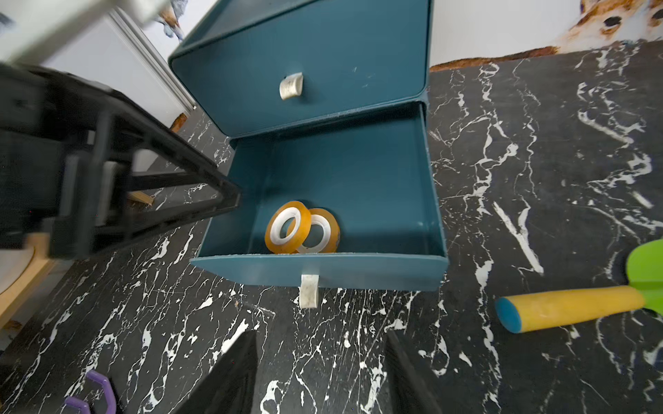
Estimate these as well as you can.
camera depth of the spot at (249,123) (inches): 8.4
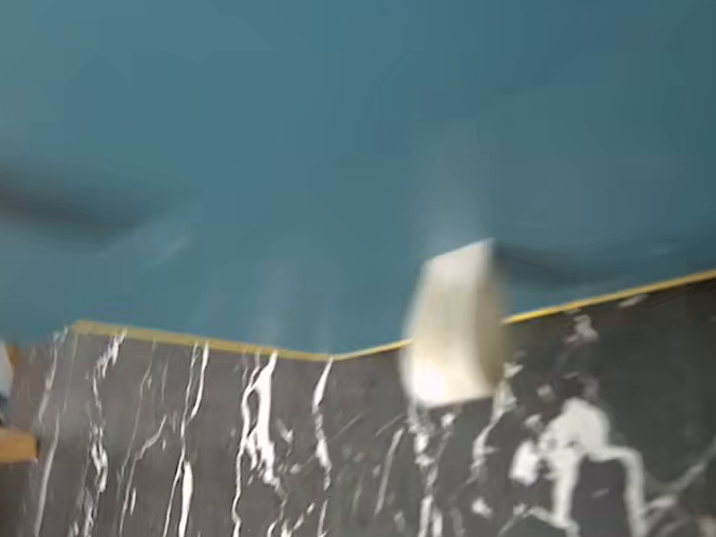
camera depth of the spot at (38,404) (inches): 19.4
